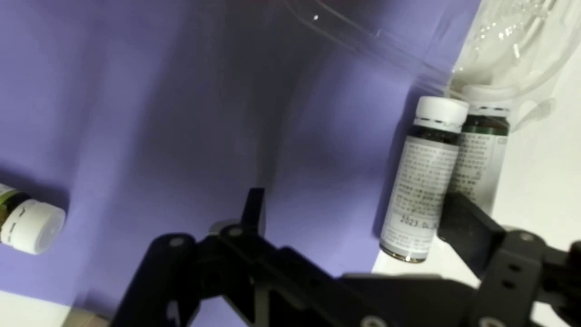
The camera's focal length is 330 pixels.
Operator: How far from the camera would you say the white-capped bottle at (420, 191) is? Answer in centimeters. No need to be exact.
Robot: The depth is 16cm.
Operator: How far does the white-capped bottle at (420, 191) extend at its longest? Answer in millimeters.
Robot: Roughly 81mm at its longest.
